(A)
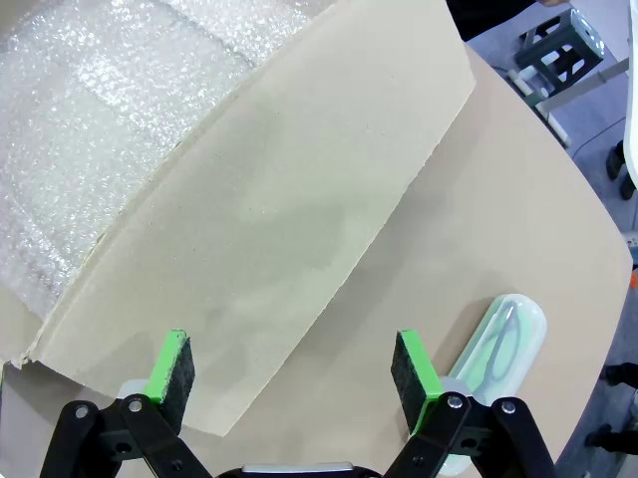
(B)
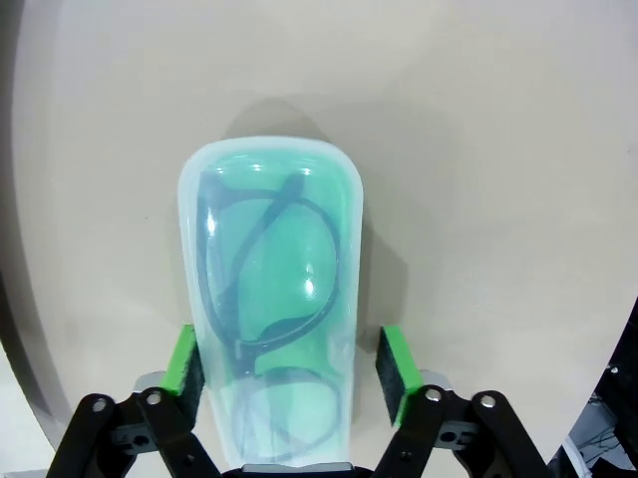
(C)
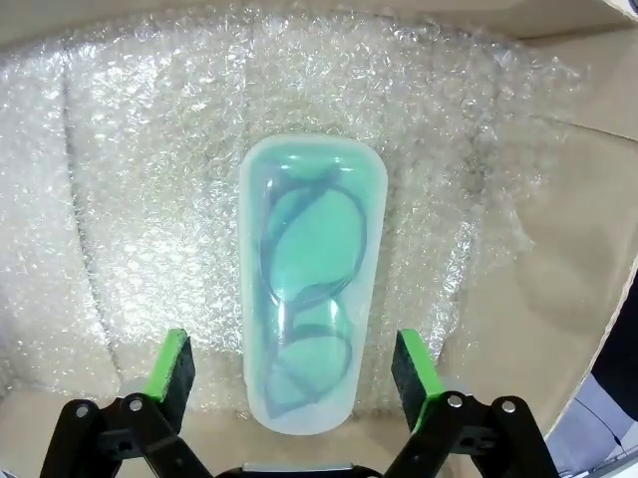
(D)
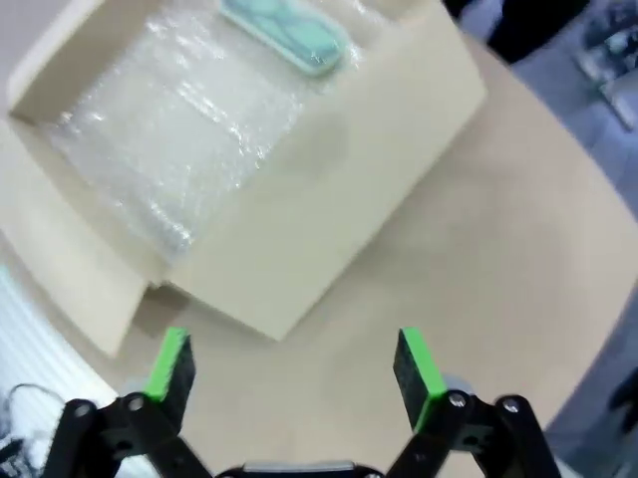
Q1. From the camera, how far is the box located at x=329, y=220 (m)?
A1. about 0.296 metres

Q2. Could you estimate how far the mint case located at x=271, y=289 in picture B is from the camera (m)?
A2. about 0.121 metres

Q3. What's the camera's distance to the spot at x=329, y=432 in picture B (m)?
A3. about 0.141 metres

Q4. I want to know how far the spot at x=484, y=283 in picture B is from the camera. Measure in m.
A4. about 0.146 metres

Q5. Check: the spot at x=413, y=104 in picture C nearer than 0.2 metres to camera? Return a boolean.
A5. true

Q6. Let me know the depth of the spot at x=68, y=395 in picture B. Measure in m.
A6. about 0.183 metres

